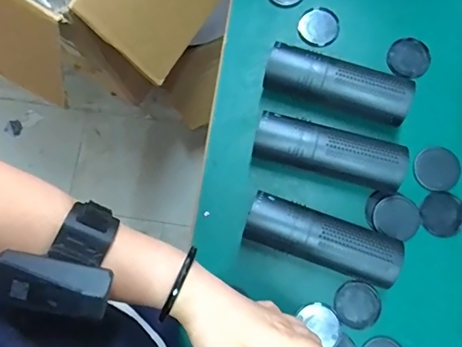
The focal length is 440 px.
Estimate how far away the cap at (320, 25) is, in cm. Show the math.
Opposite edges: (297, 27), (339, 27)
Physical size: about 5.3 cm
Size in the image = 339 - 297 = 42 px
Depth = focal length * physical size / size in the image = 440 * 5.3 / 42 = 55.5 cm
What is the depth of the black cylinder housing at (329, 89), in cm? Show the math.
Opposite edges: (266, 63), (410, 104)
Physical size: about 17.3 cm
Size in the image = sqrt((410 - 266)^2 + (104 - 63)^2) = 150 px
Depth = focal length * physical size / size in the image = 440 * 17.3 / 150 = 50.7 cm
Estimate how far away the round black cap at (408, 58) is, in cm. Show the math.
Opposite edges: (386, 58), (431, 58)
Physical size: about 5.5 cm
Size in the image = 431 - 386 = 45 px
Depth = focal length * physical size / size in the image = 440 * 5.5 / 45 = 53.8 cm
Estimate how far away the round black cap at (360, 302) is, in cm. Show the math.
Opposite edges: (357, 280), (357, 329)
Physical size: about 5.4 cm
Size in the image = 329 - 280 = 49 px
Depth = focal length * physical size / size in the image = 440 * 5.4 / 49 = 48.5 cm
